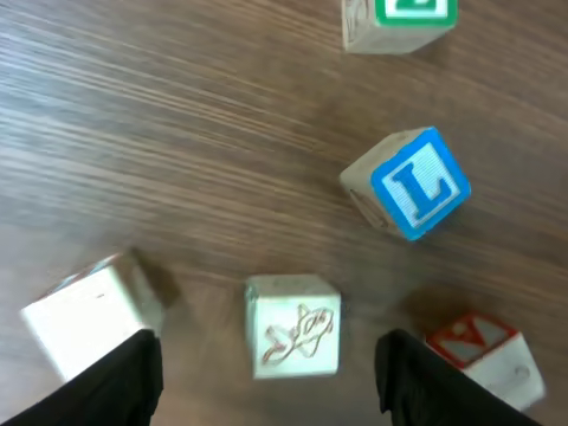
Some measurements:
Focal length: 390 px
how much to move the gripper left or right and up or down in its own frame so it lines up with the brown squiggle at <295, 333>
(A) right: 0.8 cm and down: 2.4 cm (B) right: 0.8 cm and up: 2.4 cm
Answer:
(A) right: 0.8 cm and down: 2.4 cm
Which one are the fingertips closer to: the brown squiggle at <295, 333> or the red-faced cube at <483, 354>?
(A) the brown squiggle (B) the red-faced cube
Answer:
(A) the brown squiggle
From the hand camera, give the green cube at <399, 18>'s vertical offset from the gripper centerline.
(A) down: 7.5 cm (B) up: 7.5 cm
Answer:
(B) up: 7.5 cm
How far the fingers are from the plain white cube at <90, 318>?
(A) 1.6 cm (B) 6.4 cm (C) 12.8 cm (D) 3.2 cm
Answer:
(B) 6.4 cm
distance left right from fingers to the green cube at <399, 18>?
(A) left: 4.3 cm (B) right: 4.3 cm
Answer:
(B) right: 4.3 cm
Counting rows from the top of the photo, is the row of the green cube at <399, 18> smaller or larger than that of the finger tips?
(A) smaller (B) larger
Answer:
(A) smaller
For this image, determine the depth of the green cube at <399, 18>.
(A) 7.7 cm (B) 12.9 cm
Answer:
(B) 12.9 cm
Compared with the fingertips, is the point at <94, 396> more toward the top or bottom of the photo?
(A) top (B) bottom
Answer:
(B) bottom
